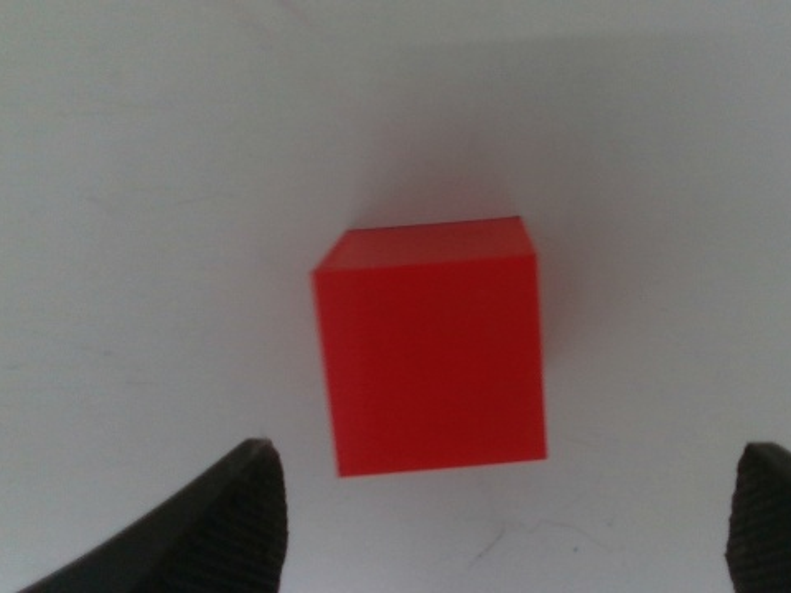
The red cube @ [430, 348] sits 49 mm from the gripper's fingertips.
